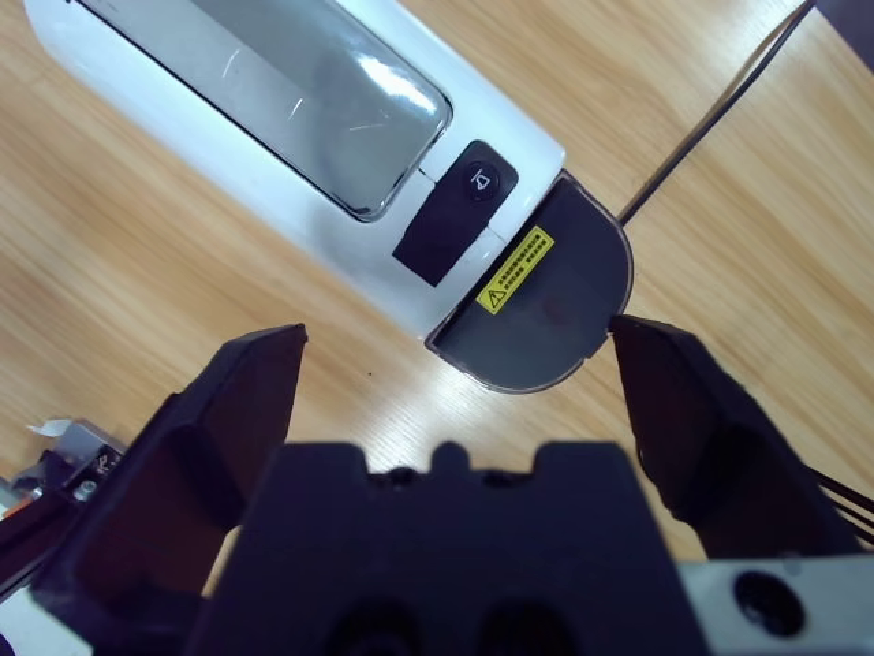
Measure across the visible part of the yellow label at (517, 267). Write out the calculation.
True span ≈ 4.6 cm
Endpoints: (484, 308), (545, 233)
Span in pixels = √((545 - 484)² + (308 - 233)²) = 97 px
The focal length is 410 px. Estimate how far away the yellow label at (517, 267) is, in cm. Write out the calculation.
Distance = focal length × true span / span in pixels = 410 × 4.6 / 97 = 19.4 cm
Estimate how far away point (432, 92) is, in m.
0.133
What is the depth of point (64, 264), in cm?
34.3
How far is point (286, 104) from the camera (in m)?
0.132
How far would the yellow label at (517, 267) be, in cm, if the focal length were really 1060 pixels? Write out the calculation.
Distance = focal length × true span / span in pixels = 1060 × 4.6 / 97 = 50.3 cm
